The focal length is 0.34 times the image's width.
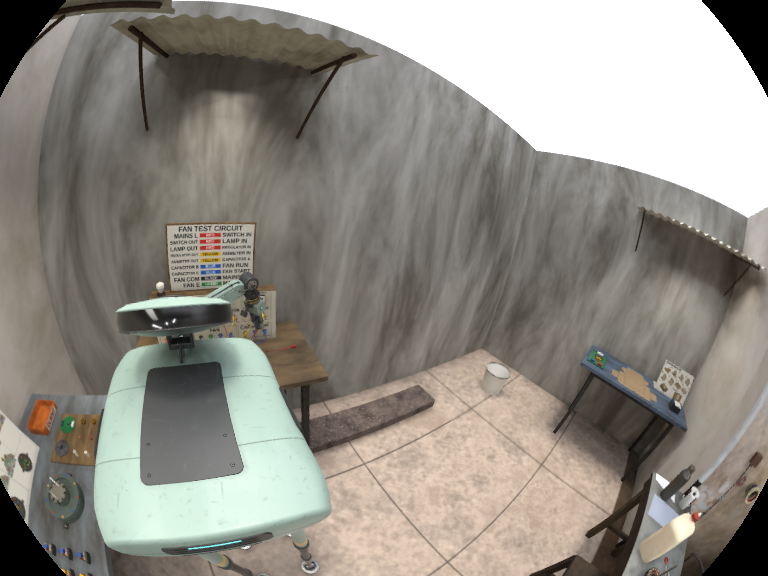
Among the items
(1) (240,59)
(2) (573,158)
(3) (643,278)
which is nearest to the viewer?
(1) (240,59)

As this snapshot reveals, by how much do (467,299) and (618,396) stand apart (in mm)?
2107

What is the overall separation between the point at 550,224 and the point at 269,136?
2.831m

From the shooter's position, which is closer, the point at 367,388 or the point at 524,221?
the point at 367,388

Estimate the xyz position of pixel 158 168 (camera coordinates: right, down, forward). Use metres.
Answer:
(-1.073, -0.569, 0.801)

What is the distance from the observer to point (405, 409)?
6.471ft

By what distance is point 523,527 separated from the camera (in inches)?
39.99

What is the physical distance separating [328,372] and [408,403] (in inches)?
28.79

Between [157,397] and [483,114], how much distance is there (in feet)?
8.450

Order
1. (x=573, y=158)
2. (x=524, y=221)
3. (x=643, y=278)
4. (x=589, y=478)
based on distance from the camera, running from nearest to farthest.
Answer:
(x=589, y=478), (x=643, y=278), (x=573, y=158), (x=524, y=221)

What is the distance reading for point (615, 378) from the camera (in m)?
1.487

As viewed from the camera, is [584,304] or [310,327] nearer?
[310,327]

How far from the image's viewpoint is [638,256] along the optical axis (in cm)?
164.1

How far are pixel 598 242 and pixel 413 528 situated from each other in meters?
2.957

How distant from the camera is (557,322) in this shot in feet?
8.044

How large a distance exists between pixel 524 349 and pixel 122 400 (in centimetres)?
341.5

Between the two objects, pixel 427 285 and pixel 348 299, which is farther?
pixel 427 285

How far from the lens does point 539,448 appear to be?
5.628 ft

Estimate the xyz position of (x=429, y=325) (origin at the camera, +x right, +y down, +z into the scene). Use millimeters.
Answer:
(431, 355, 2406)

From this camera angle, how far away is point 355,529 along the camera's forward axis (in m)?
1.024

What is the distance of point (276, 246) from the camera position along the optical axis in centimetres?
133.4

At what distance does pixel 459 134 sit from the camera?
172.4 cm

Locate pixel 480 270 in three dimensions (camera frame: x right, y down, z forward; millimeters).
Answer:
(1005, -182, 2560)
